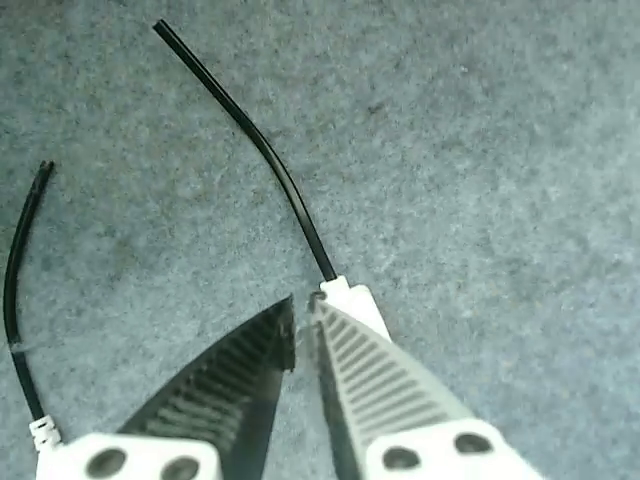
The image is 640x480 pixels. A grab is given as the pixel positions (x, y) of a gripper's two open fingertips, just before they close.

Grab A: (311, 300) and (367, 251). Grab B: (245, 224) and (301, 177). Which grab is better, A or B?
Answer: A

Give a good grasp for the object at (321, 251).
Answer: [[291, 219], [383, 323]]

